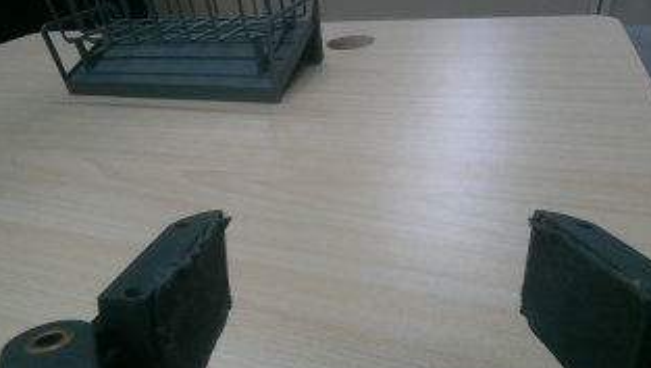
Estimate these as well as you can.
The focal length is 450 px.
measured depth of the surface at (641,125) ... 27.0 centimetres
estimated 3D distance, the surface at (452,198) to the surface at (502,360) ... 10.1 centimetres
the surface at (502,360) vs the surface at (319,204) nearer ... The surface at (502,360)
